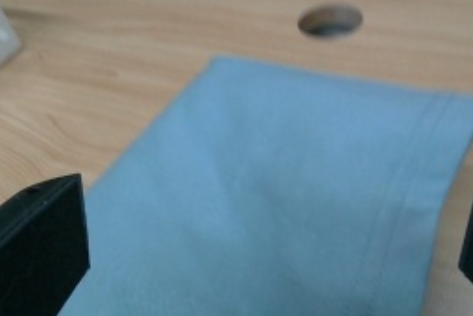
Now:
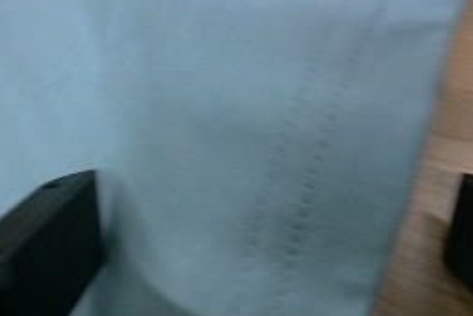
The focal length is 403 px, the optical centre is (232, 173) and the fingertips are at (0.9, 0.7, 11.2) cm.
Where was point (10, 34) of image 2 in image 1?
[163, 177]
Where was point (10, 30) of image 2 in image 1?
[162, 175]
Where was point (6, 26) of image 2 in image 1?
[159, 172]
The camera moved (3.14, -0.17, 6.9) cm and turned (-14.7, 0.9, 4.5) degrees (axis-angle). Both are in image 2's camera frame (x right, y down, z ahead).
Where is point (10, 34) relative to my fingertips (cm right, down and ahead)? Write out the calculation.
Match in image 1: (163, 177)
Lens distortion: small
Corrected for the turn = (163, 177) rotated by (14.7, -0.9, -4.5) degrees = (151, 77)
Disparity in x = 151 − 10 = 141 px
Pixels from centre = 151 − 232 = -81 px
Depth = (focal length × move right − pixels from centre × move ahead) ÷ disparity = (403 × 3.14 − (-81) × 6.9) ÷ 141 = (1265.42 − (-558.9)) ÷ 141 = 1824.32 ÷ 141 = 12.9 cm
Right of the camera = (x − centre x) × depth ÷ focal length = (10 − 232) × 12.9 ÷ 403 = -7.1 cm
Down from the camera = (y − centre y) × depth ÷ focal length = (34 − 173) × 12.9 ÷ 403 = -4.4 cm
From the fingertips = (right, down, depth) − fingertips = (-7.1, -4.4, 12.9) − (0.9, 0.7, 11.2) = (-8.0, -5.1, 1.7) cm
Would closing now pinch that exact spot? no
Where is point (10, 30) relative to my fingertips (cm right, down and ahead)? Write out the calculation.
Match in image 1: (162, 175)
Lens distortion: small
Corrected for the turn = (162, 175) rotated by (14.7, -0.9, -4.5) degrees = (149, 75)
Disparity in x = 149 − 10 = 139 px
Pixels from centre = 149 − 232 = -83 px
Depth = (focal length × move right − pixels from centre × move ahead) ÷ disparity = (403 × 3.14 − (-83) × 6.9) ÷ 139 = (1265.42 − (-572.7)) ÷ 139 = 1838.12 ÷ 139 = 13.2 cm
Right of the camera = (x − centre x) × depth ÷ focal length = (10 − 232) × 13.2 ÷ 403 = -7.3 cm
Down from the camera = (y − centre y) × depth ÷ focal length = (30 − 173) × 13.2 ÷ 403 = -4.7 cm
From the fingertips = (right, down, depth) − fingertips = (-7.3, -4.7, 13.2) − (0.9, 0.7, 11.2) = (-8.2, -5.4, 2.0) cm
Would closing now pinch that exact spot? no
